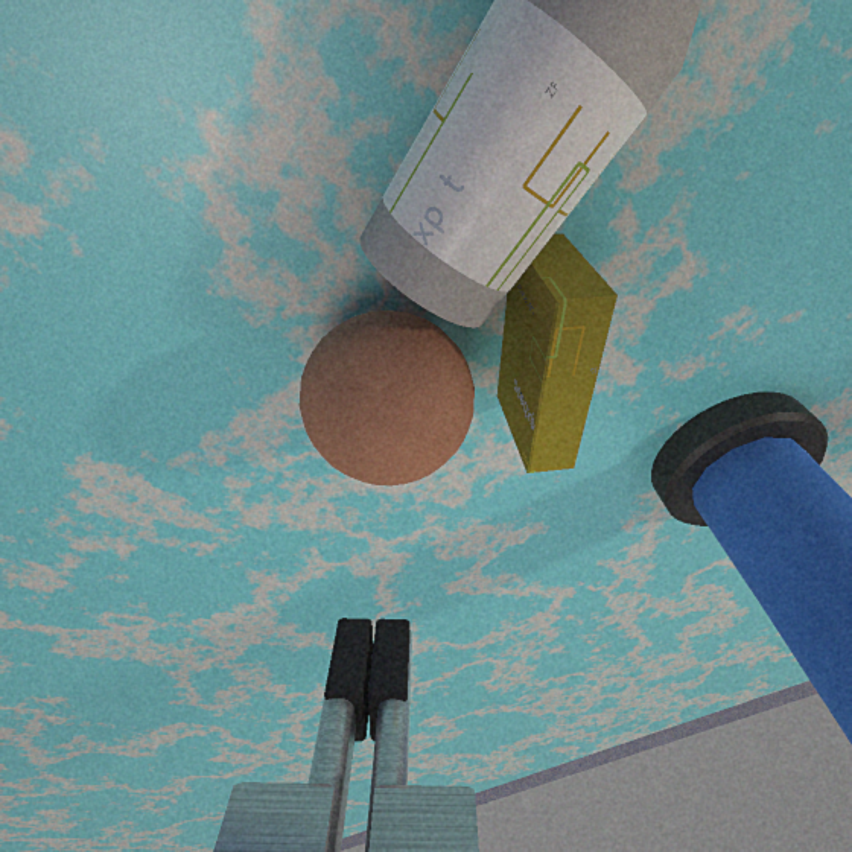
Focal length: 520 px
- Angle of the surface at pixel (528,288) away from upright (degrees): 0
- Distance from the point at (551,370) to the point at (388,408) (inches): 2.3
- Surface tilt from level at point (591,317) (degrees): 0
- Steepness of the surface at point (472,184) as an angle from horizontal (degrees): 28
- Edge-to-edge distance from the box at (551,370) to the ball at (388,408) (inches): 0.8
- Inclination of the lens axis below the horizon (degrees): 48
